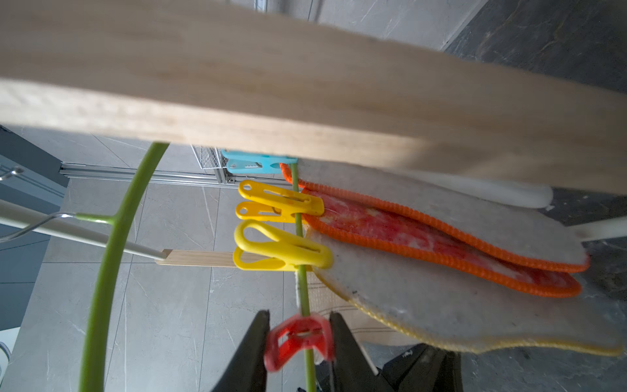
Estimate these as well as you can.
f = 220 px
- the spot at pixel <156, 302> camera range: 69.3 cm
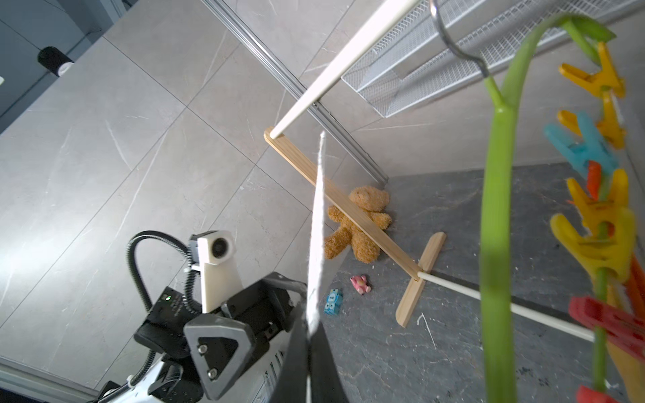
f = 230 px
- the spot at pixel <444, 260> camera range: 51.1 cm
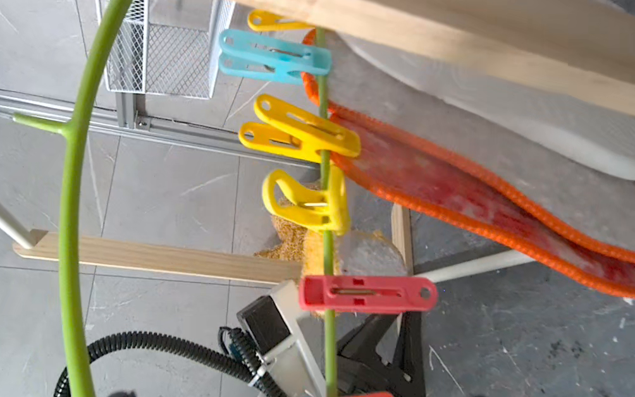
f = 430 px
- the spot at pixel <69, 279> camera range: 15.4 cm
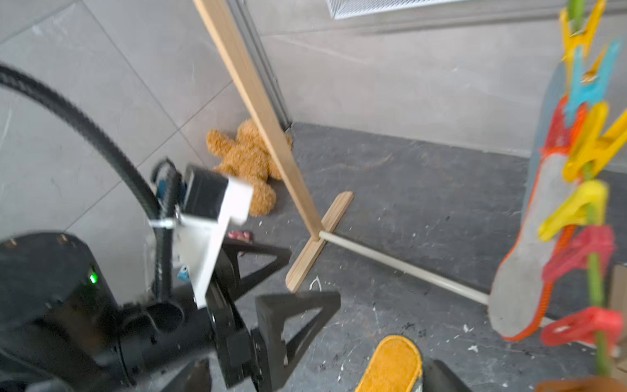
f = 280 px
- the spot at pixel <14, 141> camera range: 46.6 cm
